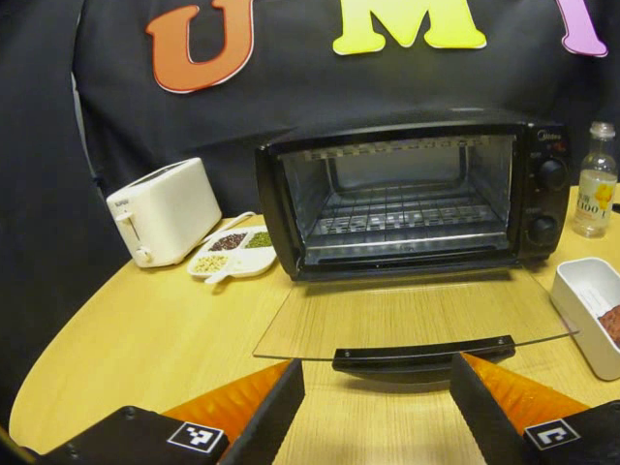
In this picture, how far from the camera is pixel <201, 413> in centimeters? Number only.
9.3
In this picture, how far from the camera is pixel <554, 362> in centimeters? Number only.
17.4
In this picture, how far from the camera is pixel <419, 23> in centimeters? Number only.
46.5
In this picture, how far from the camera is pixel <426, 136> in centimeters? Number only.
25.4
